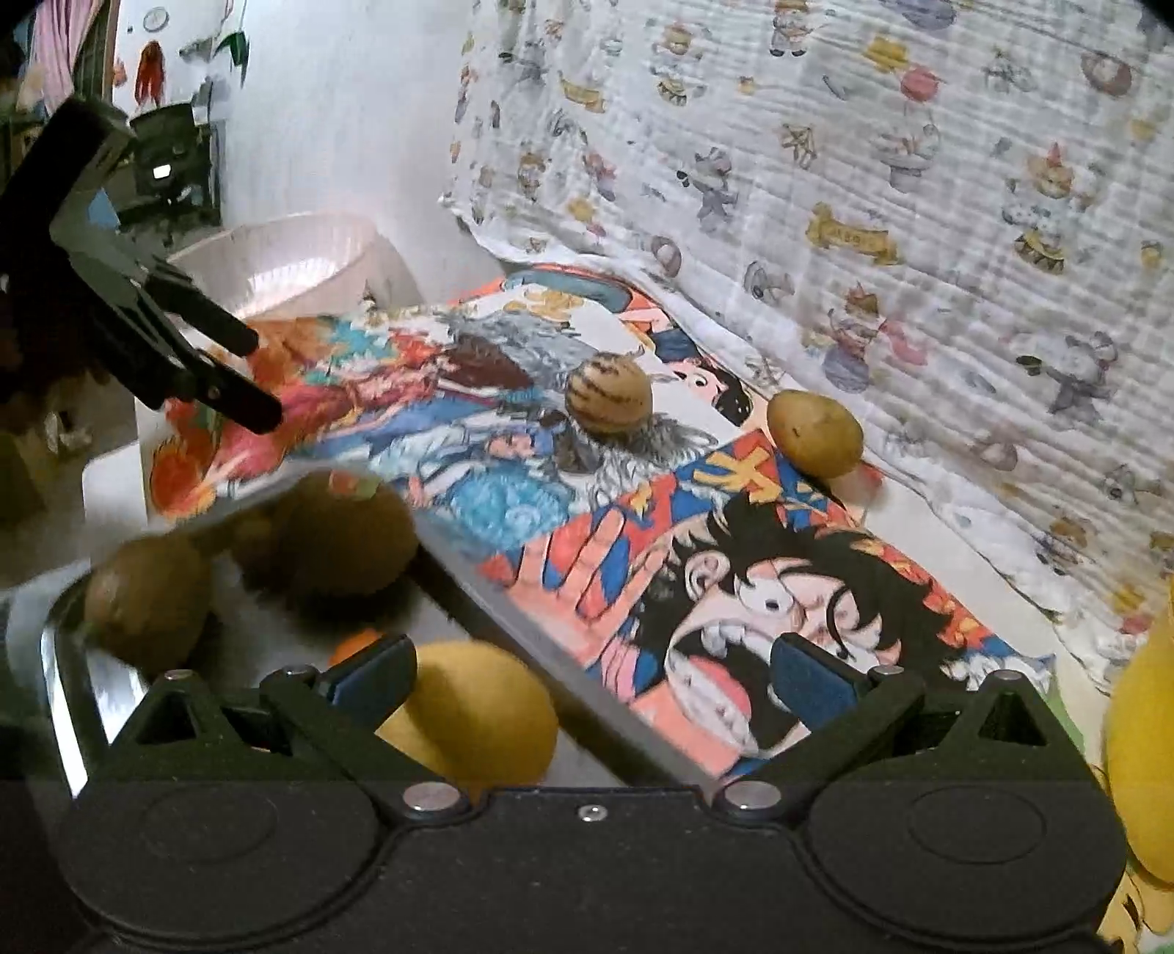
<question>How wide must the gripper open to fit around the striped round fruit @ (607, 395)?</question>
<answer>5.3 cm</answer>
<question>Estimate the distance between the camera and the tan oval fruit @ (815, 434).</question>
<answer>33.1 cm</answer>
<question>Depth reading at the cartoon-print mat @ (734, 558)?</question>
<answer>29.4 cm</answer>
